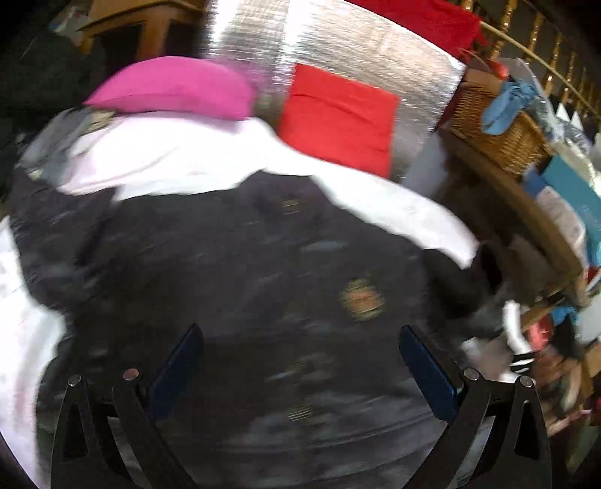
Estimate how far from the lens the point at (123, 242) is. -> 18.4 centimeters, roughly.
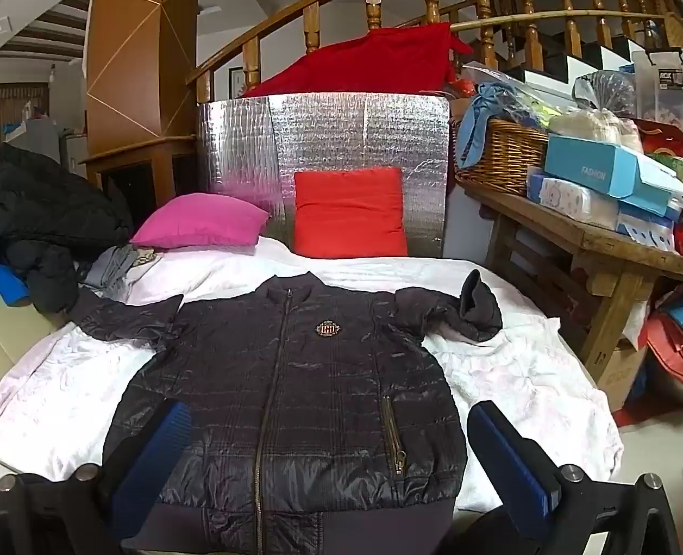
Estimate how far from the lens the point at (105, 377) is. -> 50.2 centimeters, roughly.
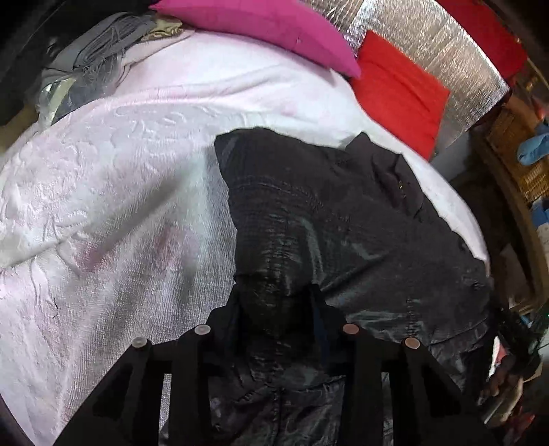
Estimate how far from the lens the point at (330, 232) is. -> 14.6 centimeters, roughly.
